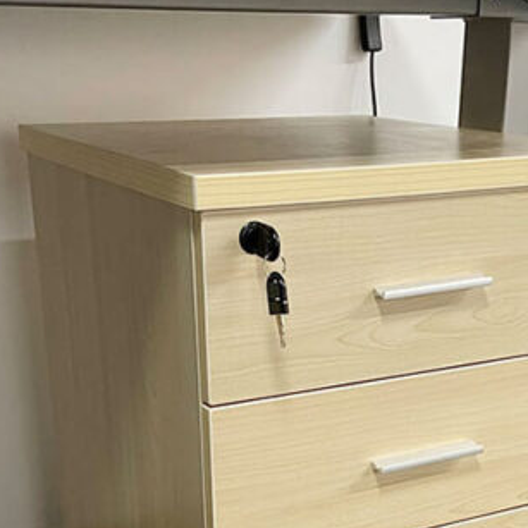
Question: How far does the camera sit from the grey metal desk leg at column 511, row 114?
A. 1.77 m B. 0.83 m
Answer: A.

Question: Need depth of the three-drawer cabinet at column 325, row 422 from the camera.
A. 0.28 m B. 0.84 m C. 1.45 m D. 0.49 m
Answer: C.

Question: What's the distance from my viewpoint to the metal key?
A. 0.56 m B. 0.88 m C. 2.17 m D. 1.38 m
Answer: D.

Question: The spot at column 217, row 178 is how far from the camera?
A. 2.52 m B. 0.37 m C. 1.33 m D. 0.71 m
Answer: C.

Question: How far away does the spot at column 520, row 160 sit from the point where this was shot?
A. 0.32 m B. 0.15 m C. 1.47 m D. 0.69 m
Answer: C.

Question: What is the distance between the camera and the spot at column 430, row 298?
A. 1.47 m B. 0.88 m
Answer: A.

